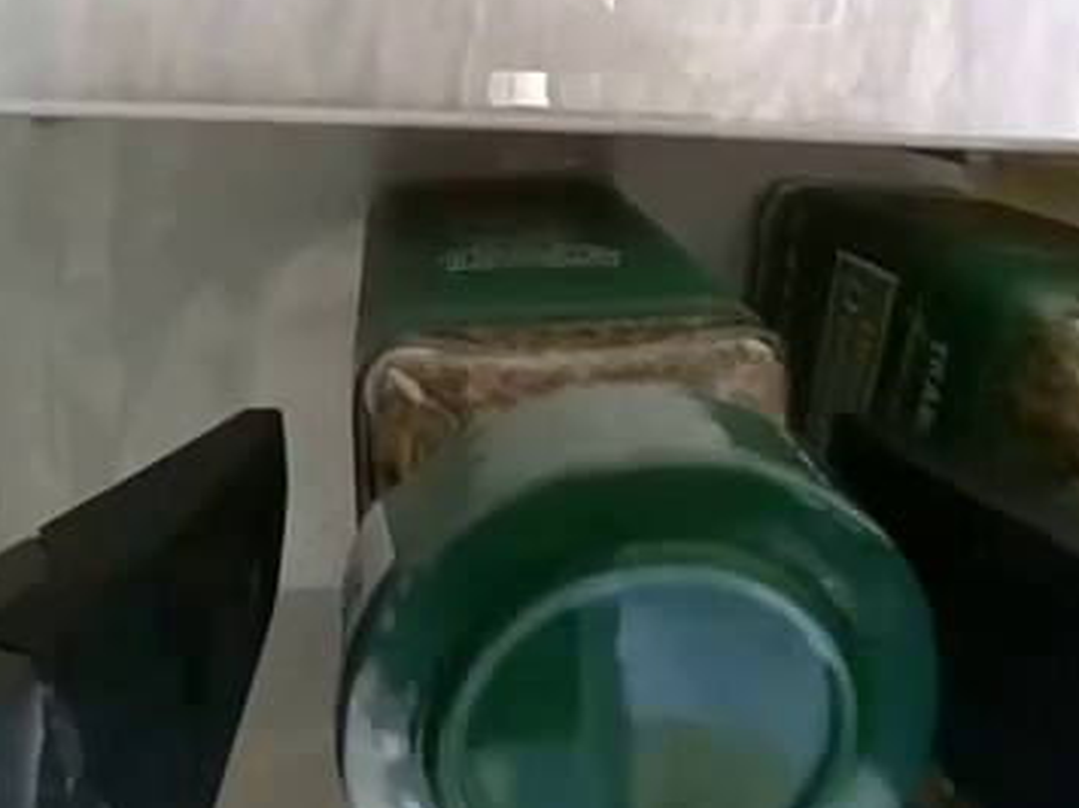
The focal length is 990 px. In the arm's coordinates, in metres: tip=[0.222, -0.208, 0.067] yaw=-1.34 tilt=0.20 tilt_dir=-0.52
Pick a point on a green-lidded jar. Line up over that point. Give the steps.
Green-lidded jar: at (636, 615)
Spot straight below the gripper: (565, 451)
Offset right in the picture ≈ -0.004 m
Offset up in the picture ≈ 0.005 m (as if seen from straight overhead; perspective puts the point's pixel below the landing spot)
Picture right, in the arm's axes = (cos(yaw), sin(yaw)) = (cos(-1.34), sin(-1.34)) = (0.229, -0.973)
Picture up, in the arm's axes = (-sin(yaw), cos(yaw)) = (0.973, 0.229)
Move = offset right × picture right + offset up × picture up = -0.004 × (0.229, -0.973) + 0.005 × (0.973, 0.229) = (0.004, 0.005) m
Target = tip + move = (0.222, -0.208) + (0.004, 0.005) = (0.226, -0.203) m
Distance to move = √(0.004² + 0.005²) = 0.006 m
Lined up to begin with (within 0.02 m)? 0.006 < 0.02, so yes
